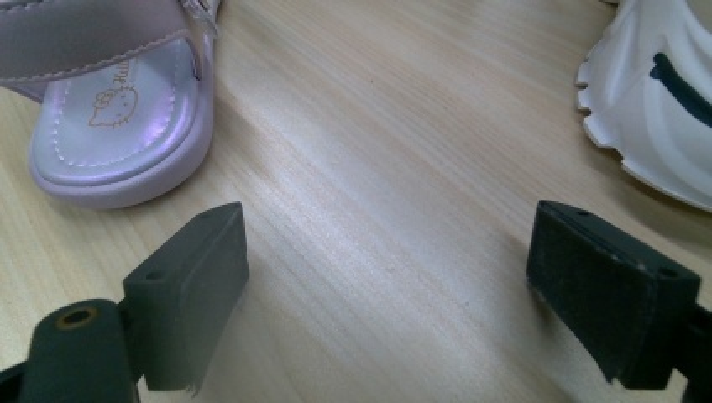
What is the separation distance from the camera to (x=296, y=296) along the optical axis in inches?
3.93

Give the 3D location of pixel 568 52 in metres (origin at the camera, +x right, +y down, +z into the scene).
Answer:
(0.086, -0.060, 0.145)

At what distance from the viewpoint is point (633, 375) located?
0.204 ft

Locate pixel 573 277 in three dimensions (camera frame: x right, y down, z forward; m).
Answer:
(0.045, 0.016, 0.075)

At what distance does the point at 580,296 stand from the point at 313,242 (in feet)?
0.221

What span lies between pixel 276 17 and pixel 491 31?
0.092 metres

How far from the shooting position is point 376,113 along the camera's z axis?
0.429 feet

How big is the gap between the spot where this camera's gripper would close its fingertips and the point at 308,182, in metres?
0.028

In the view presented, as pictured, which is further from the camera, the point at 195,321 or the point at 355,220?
the point at 355,220

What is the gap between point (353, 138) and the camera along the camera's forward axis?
0.412 feet

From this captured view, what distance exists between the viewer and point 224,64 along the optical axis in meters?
0.144

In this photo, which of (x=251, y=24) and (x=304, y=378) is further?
(x=251, y=24)

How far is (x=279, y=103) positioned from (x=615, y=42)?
0.117 metres

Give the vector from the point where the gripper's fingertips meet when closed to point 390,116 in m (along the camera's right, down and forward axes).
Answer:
(0.004, -0.039, 0.018)

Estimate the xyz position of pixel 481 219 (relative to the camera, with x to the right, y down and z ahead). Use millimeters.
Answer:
(38, 5, 110)

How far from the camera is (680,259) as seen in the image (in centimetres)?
10.4

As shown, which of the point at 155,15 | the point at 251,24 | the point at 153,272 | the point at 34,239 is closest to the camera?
the point at 153,272

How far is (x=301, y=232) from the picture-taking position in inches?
4.29

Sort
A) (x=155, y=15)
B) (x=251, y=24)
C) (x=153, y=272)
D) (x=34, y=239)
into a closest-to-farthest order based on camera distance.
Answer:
1. (x=153, y=272)
2. (x=155, y=15)
3. (x=34, y=239)
4. (x=251, y=24)

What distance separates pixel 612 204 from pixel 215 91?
0.141 metres

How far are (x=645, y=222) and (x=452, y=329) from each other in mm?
70

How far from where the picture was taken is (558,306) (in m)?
0.080

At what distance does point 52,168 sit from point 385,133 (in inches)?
3.95

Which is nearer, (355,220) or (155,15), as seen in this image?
(155,15)

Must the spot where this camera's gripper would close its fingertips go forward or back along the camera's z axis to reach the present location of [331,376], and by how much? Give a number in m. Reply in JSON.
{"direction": "back", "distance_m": 0.022}

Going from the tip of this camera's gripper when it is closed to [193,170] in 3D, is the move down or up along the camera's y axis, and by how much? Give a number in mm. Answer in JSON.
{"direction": "up", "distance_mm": 18}

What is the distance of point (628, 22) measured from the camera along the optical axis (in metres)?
0.119
